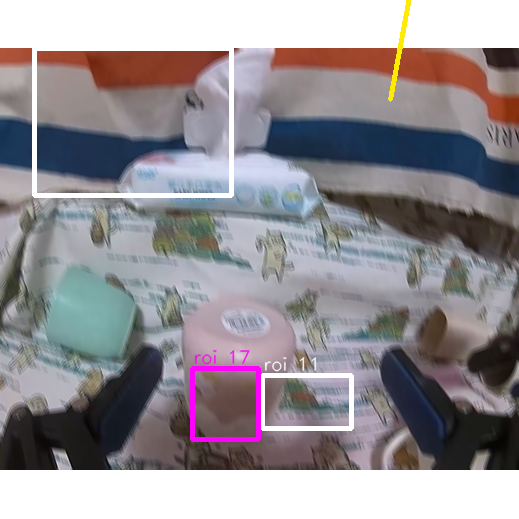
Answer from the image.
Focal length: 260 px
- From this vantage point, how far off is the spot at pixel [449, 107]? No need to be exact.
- The camera is 246mm from the spot at pixel [449, 107].
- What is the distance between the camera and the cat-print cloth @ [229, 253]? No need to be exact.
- Close to 277mm.
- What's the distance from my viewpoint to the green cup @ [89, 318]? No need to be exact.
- 215mm, roughly.
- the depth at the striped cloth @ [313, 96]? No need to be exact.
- The striped cloth @ [313, 96] sits about 295mm away.
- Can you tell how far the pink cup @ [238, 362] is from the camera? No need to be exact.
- Maybe 150mm.
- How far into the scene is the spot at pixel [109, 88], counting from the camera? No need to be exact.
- That's 230mm.
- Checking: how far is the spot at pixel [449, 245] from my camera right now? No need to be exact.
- About 383mm from the camera.
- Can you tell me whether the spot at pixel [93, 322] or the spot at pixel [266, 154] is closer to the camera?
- Going with the spot at pixel [93, 322].
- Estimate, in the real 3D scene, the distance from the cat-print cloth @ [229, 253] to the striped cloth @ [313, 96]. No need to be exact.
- Best guess: 237mm.
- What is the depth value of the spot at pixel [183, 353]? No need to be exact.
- It's about 164mm away.
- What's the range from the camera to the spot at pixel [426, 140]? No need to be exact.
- That's 286mm.
